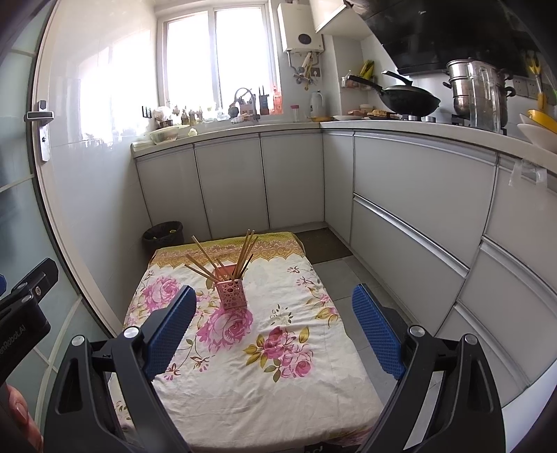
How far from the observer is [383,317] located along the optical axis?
0.09m

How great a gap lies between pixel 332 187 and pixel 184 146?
948 mm

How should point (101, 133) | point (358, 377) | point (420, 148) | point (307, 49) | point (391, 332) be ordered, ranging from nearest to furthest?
point (391, 332)
point (358, 377)
point (420, 148)
point (101, 133)
point (307, 49)

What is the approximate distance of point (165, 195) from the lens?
123.7cm

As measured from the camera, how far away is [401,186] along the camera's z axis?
26.87 inches

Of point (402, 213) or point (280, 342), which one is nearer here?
point (280, 342)

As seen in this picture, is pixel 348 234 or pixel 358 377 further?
pixel 348 234

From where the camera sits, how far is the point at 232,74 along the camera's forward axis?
1.54 m

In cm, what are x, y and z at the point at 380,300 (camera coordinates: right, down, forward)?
(50.8, 33.5, 90.3)

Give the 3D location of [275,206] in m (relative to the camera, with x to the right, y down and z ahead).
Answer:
(0.007, -0.158, 1.430)

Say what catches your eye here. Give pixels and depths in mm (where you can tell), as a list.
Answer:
- floral cloth (271, 376): 370 mm
- pink perforated utensil holder (232, 293): 546 mm
- black waste bin (163, 237)
- wok (410, 98): 682 mm

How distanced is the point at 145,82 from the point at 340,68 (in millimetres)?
1541

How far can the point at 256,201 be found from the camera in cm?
138.5

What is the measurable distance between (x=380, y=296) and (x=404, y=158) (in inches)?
25.73

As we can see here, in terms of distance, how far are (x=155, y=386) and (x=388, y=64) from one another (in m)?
2.00

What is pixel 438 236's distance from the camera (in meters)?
0.54

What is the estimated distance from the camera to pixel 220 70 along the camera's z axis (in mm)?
1498

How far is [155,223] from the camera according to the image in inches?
51.03
